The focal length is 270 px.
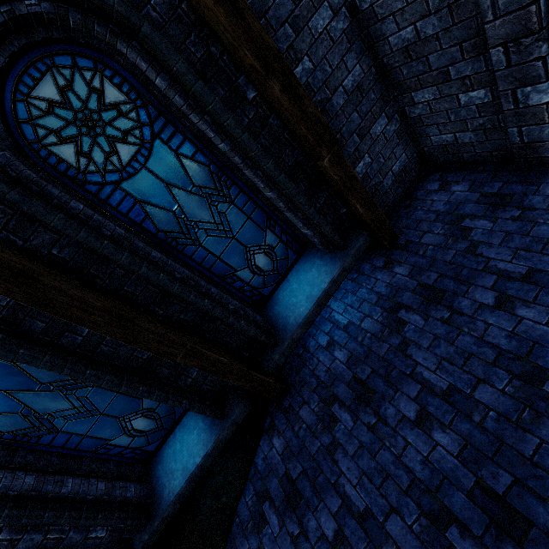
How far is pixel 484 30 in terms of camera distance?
2.68 m

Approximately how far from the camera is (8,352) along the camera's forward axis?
2.45m

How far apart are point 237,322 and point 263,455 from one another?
78.4 inches

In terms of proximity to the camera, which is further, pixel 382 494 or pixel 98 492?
pixel 98 492

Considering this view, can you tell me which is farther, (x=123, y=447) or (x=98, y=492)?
(x=123, y=447)

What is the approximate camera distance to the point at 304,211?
357 centimetres

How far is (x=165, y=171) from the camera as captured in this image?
3.21 m

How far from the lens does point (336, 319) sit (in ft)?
14.0

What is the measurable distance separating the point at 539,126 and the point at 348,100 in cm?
213

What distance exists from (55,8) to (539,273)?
492cm

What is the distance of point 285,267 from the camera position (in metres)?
4.42

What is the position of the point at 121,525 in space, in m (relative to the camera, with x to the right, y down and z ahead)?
(-2.20, 3.60, 3.94)

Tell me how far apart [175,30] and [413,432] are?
4569 millimetres

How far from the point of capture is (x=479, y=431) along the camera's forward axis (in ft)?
8.25

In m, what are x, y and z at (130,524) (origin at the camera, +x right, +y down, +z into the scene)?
(-1.92, 3.34, 3.67)

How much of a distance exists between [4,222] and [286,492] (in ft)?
13.6

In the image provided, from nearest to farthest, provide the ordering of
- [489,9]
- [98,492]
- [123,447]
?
[489,9] < [98,492] < [123,447]

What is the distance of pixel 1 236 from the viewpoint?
241cm

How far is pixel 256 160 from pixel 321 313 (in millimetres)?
2595

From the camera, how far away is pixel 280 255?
169 inches

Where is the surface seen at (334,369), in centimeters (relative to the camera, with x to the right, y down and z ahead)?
(84, 132, 383)

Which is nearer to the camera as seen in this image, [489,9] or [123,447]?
[489,9]

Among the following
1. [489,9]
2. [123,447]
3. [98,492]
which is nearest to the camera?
[489,9]
